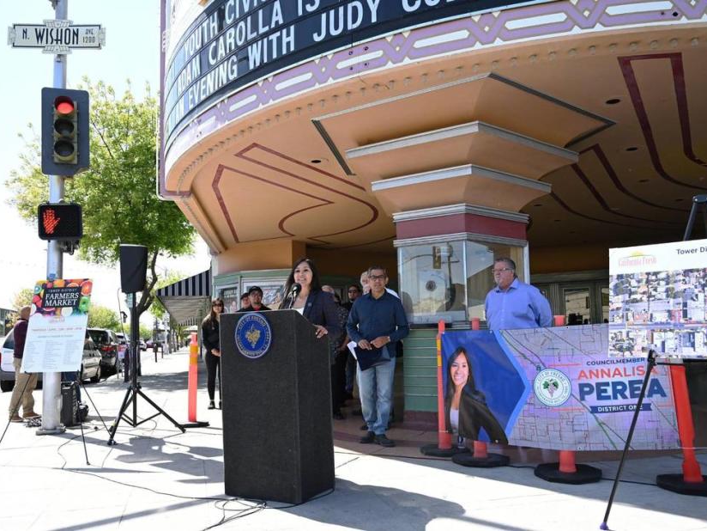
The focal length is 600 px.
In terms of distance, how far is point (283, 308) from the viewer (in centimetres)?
590

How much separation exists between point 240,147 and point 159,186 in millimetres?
3197

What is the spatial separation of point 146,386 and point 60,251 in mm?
7682

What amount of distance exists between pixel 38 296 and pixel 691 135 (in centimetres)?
830

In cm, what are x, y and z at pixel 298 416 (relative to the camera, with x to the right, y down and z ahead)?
(-36, 98, 387)

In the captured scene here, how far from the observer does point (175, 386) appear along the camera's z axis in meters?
14.2

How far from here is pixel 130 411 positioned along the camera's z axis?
29.5 ft

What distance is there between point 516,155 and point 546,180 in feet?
10.4

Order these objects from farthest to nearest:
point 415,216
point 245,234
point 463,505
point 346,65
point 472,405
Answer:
point 245,234, point 415,216, point 346,65, point 472,405, point 463,505

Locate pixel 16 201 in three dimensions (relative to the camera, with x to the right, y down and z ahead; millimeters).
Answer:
(-11605, -2204, 20702)

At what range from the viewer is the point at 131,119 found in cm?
1843

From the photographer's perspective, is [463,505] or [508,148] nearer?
[463,505]

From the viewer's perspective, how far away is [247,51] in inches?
262

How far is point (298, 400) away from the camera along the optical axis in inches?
153

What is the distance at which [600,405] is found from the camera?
13.7ft

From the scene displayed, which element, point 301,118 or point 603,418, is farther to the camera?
point 301,118

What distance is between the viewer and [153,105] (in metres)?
19.3

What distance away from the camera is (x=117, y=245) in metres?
18.2

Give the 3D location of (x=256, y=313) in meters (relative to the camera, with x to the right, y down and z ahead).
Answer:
(-0.66, 0.32, 4.06)

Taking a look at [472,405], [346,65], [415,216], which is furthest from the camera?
[415,216]

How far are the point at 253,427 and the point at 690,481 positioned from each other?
2990 mm

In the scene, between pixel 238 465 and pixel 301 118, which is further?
pixel 301 118

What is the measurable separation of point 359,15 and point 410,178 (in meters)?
1.99
